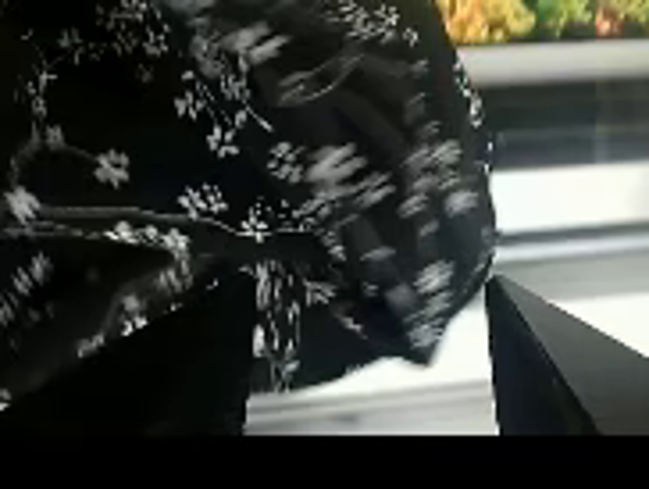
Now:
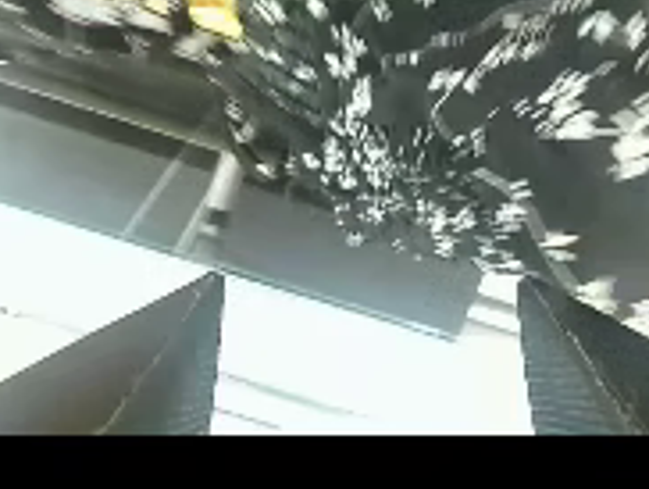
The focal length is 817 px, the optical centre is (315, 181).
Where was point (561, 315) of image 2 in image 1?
on the gripper
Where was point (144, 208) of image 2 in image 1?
out of view
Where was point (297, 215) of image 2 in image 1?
out of view
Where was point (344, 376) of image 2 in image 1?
out of view
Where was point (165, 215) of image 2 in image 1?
out of view
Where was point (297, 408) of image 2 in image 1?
out of view
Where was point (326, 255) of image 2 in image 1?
out of view
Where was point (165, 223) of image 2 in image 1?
out of view
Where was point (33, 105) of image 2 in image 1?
out of view
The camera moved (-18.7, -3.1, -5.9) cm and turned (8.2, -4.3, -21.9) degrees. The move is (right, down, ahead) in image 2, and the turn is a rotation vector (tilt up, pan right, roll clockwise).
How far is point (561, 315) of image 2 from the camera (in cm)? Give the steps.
Match in image 1: it moves with the camera, so can't triangulate
Depth: about 13.9 cm
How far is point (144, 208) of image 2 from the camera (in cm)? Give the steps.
Match in image 1: out of view, so can't triangulate
Depth: about 29.0 cm
